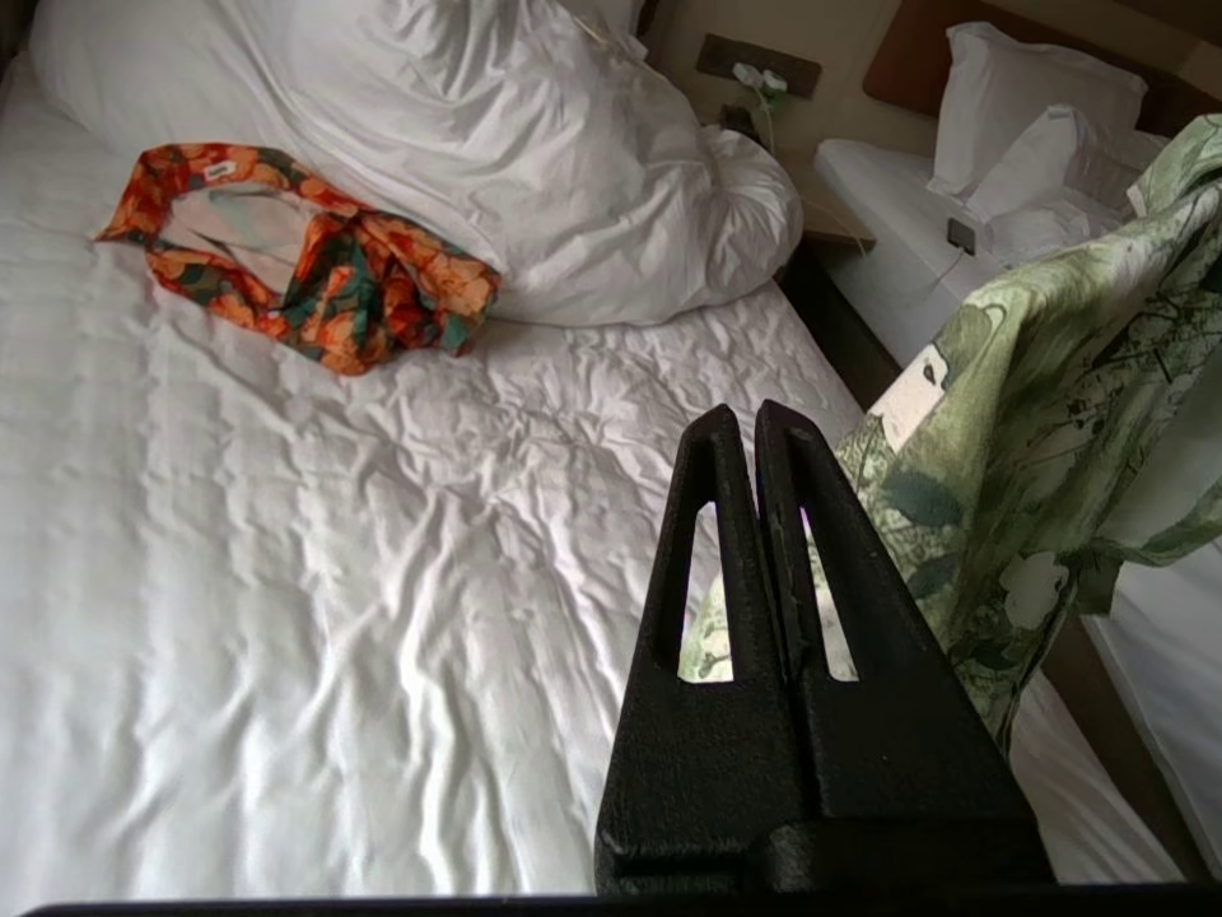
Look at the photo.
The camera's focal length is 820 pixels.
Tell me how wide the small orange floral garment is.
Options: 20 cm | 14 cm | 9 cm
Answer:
20 cm
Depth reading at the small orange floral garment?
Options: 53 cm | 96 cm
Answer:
96 cm
